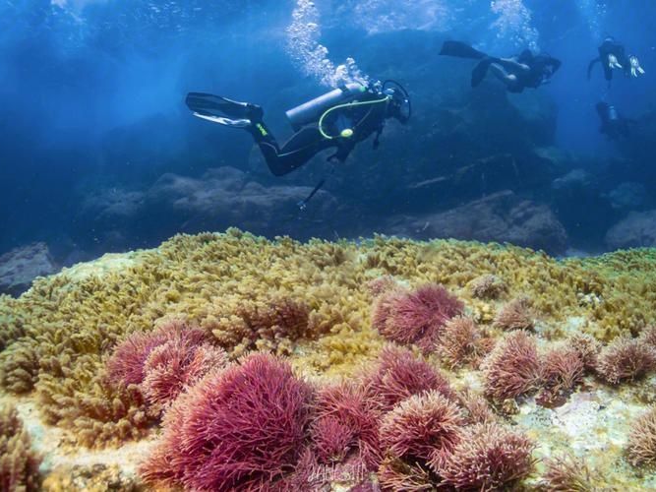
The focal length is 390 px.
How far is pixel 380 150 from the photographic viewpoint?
20423 mm

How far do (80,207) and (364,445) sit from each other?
25481 mm

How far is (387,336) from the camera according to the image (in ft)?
12.9

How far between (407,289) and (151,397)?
9.34 feet

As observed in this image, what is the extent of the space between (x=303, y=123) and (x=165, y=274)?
5087 millimetres

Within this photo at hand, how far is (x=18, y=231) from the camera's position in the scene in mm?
25214

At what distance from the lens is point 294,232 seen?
1859cm

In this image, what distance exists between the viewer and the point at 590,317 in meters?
3.94

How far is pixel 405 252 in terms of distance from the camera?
591 centimetres

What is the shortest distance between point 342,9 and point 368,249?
1221 inches

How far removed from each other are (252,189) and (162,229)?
16.1ft

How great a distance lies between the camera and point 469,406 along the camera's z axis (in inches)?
104

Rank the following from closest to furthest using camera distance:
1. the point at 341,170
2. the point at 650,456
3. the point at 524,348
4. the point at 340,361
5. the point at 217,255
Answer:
the point at 650,456
the point at 524,348
the point at 340,361
the point at 217,255
the point at 341,170

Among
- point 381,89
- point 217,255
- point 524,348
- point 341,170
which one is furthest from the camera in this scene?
point 341,170

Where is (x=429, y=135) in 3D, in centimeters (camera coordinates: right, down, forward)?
(534, -582, 2059)

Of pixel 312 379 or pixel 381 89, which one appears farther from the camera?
pixel 381 89

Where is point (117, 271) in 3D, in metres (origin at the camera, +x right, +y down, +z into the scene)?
(-3.34, 0.40, 6.34)

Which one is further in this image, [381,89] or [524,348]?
[381,89]

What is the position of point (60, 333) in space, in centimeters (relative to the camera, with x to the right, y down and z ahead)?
(-291, 95, 436)

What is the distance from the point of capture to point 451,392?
9.07ft

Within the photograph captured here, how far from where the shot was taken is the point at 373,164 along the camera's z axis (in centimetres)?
2007

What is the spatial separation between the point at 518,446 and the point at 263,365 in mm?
1647

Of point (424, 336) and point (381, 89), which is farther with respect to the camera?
point (381, 89)
